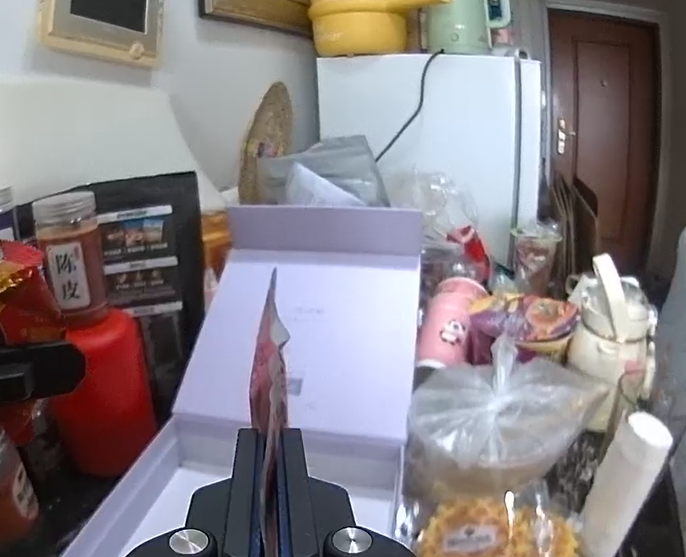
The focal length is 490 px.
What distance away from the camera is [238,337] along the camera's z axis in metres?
0.489

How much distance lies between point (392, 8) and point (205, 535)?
42.76 inches

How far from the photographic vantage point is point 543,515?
0.325 metres

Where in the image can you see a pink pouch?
(269, 357)

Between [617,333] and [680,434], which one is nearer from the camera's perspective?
[680,434]

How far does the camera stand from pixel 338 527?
0.086 meters

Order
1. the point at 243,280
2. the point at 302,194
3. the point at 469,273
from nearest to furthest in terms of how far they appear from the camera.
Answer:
the point at 243,280 < the point at 302,194 < the point at 469,273

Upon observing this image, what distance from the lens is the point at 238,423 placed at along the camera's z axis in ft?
1.405

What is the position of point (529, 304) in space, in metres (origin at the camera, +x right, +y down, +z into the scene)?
(0.234, 0.029, 0.584)

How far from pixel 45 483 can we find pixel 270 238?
36.3 cm

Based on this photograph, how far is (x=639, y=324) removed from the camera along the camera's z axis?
0.453 m

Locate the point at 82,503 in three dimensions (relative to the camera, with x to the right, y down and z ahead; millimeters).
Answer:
(-239, 211, 381)

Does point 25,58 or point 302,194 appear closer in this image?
point 25,58

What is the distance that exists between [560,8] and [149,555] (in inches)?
156.59

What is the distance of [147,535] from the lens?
35.2cm

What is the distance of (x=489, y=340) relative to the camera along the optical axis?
52.6cm

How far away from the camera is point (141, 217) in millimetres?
478

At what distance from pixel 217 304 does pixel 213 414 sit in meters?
0.133
